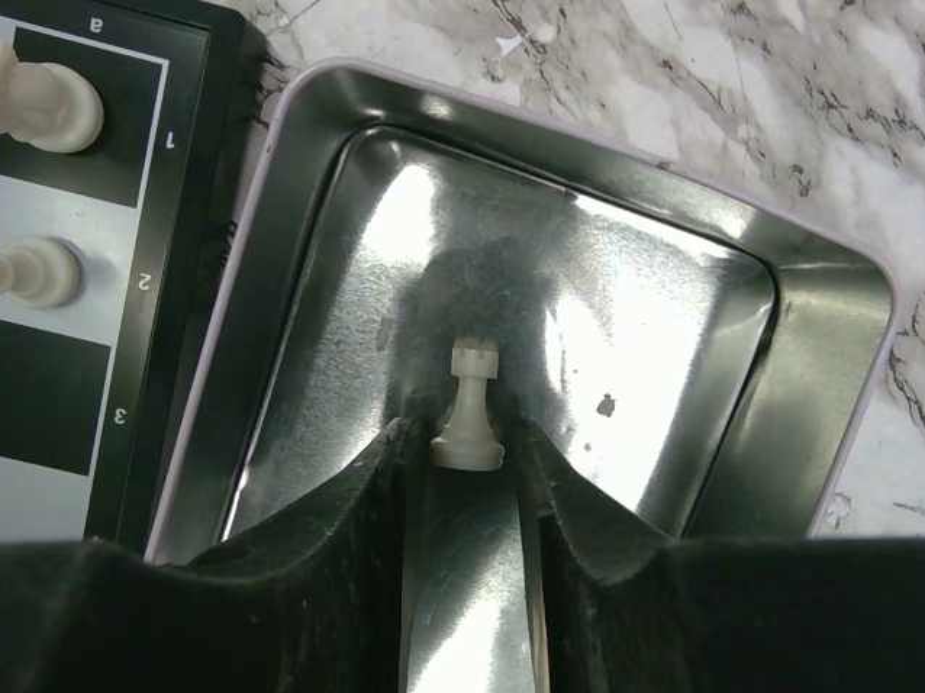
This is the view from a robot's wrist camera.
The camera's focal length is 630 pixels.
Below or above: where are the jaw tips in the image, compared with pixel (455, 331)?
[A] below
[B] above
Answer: [A] below
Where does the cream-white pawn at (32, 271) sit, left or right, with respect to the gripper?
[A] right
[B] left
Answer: [B] left
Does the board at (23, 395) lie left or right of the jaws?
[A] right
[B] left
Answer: [B] left
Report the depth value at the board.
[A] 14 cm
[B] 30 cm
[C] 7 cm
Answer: [A] 14 cm
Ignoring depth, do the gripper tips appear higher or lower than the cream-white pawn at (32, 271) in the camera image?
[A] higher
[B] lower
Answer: [B] lower
